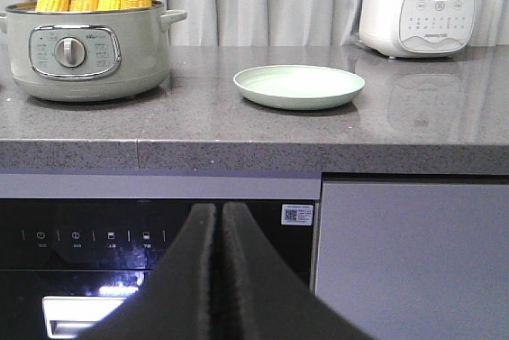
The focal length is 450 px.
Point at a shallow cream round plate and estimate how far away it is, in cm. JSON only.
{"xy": [281, 87], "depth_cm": 72.7}
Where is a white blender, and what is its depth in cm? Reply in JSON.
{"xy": [417, 8], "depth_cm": 88.3}
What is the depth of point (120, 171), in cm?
55.9
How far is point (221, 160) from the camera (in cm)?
53.8
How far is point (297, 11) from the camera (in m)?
1.113
